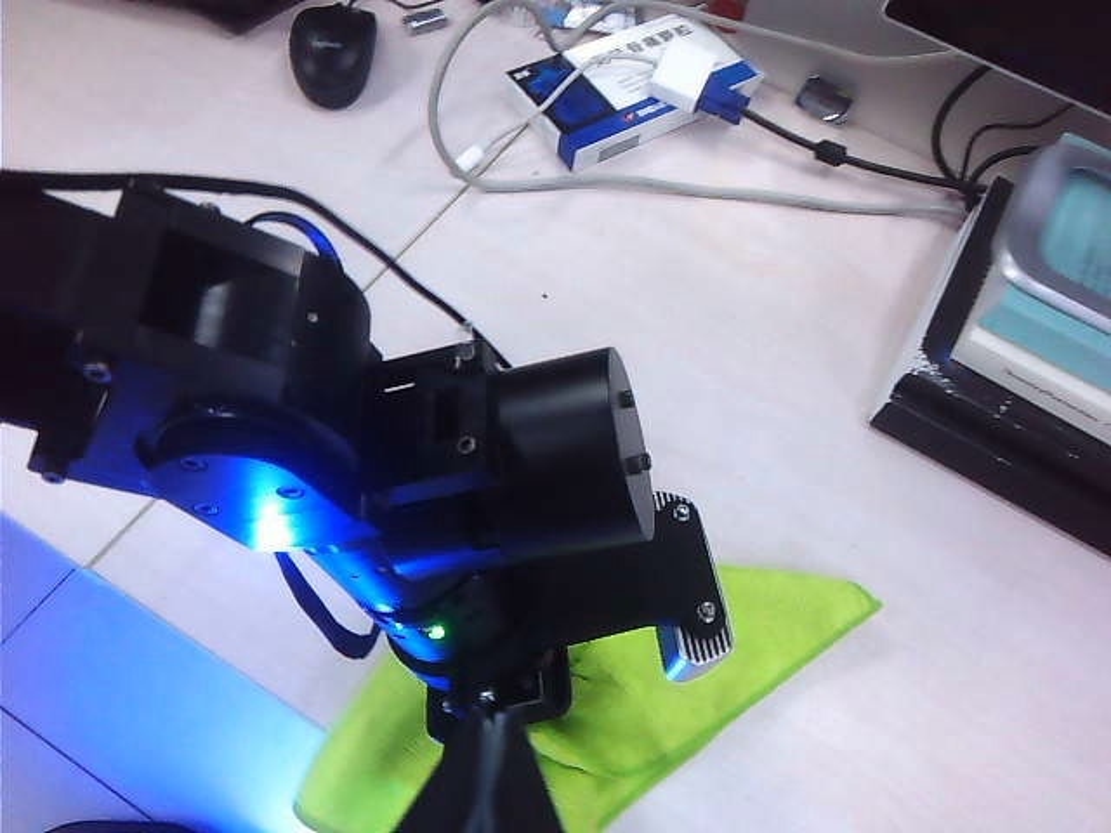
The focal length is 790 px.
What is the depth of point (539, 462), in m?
0.215
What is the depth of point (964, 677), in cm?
43.1
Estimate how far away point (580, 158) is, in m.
0.587
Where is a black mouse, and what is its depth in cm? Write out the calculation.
Pixel: (330, 35)
Opposite edges: (290, 55), (372, 55)
Apparent span = 372 − 290 = 82 px
True span ≈ 5.9 cm
Distance = focal length × true span / apparent span = 790 × 5.9 / 82 = 56.8 cm
